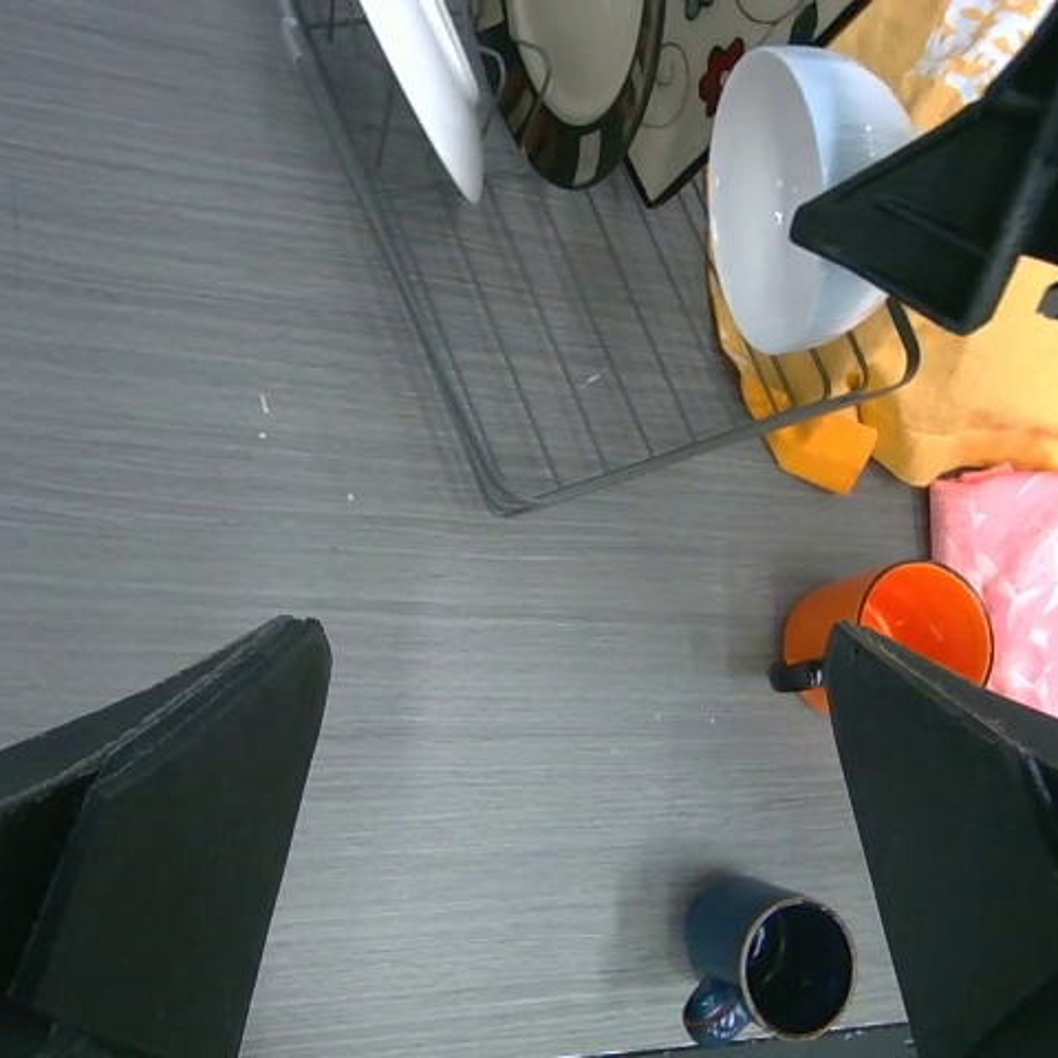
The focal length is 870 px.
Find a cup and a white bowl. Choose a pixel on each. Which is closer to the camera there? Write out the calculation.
Cup: pixel (792, 975), depth ≈ 43.6 cm
White bowl: pixel (805, 120), depth ≈ 30.7 cm
Comparison: 30.7 < 43.6
Closer: white bowl
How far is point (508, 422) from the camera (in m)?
0.500
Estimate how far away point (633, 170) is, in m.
0.532
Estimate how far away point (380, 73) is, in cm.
51.7
